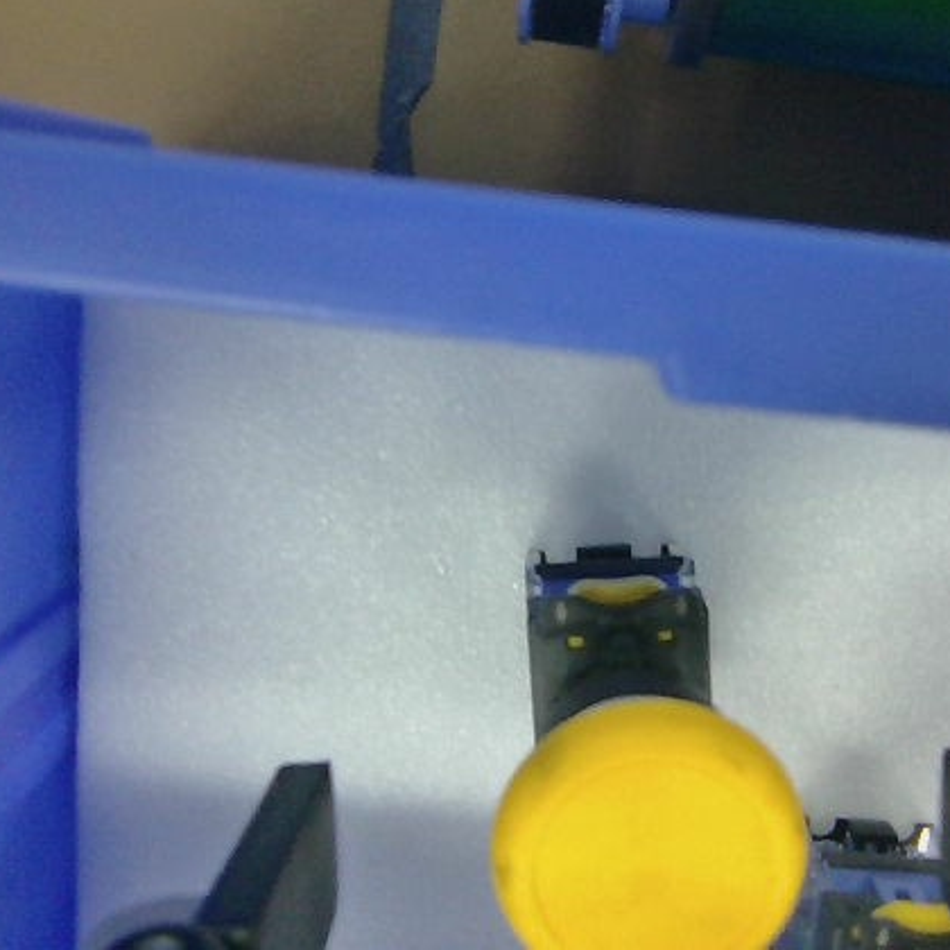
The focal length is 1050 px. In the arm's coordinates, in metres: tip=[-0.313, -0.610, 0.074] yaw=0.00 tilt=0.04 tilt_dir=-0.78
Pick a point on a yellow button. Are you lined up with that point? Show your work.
Yellow button: at (652, 824)
Where the gripper would land: (631, 785)
Offset right in the picture ≈ -0.001 m
Offset up in the picture ≈ 0.013 m, after correcting for the viewing angle (in raw pixels, the point is below the landing spot)
Picture right, in the arm's axes = (cos(yaw), sin(yaw)) = (cos(0.00), sin(0.00)) = (1.000, 0.000)
Picture up, in the arm's axes = (-sin(yaw), cos(yaw)) = (0.000, 1.000)
Move = offset right · picture right + offset up · picture up = -0.001 · (1.000, 0.000) + 0.013 · (0.000, 1.000) = (-0.001, 0.013) m
New position = tip + move = (-0.313, -0.610) + (-0.001, 0.013) = (-0.314, -0.597) m
Distance to move = √((-0.001)² + 0.013²) = 0.013 m
Lined up (within 0.02 m)? 0.013 < 0.02, so yes
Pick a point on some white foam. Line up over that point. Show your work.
White foam: at (315, 503)
Where the gripper would land: (631, 785)
Offset right in the picture ≈ -0.056 m
Offset up in the picture ≈ 0.034 m
Picture right, in the arm's axes = (cos(yaw), sin(yaw)) = (cos(0.00), sin(0.00)) = (1.000, 0.000)
Picture up, in the arm's axes = (-sin(yaw), cos(yaw)) = (0.000, 1.000)
Move = offset right · picture right + offset up · picture up = -0.056 · (1.000, 0.000) + 0.034 · (0.000, 1.000) = (-0.056, 0.034) m
New position = tip + move = (-0.313, -0.610) + (-0.056, 0.034) = (-0.369, -0.576) m
Distance to move = √((-0.056)² + 0.034²) = 0.066 m
Lined up before the move (within 0.02 m)? 0.066 ≥ 0.02, so no
